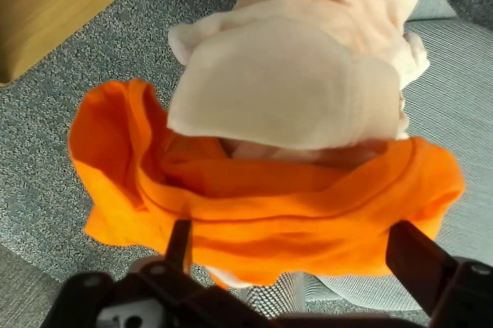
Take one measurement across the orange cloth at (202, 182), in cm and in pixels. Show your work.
Actual span ≈ 16.8 cm
Edge pixels: (71, 156), (437, 231)
Apparent span = √((437 - 71)² + (231 - 156)²) = 374 px
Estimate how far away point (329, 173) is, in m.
0.149
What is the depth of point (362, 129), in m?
0.141
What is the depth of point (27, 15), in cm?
84.8
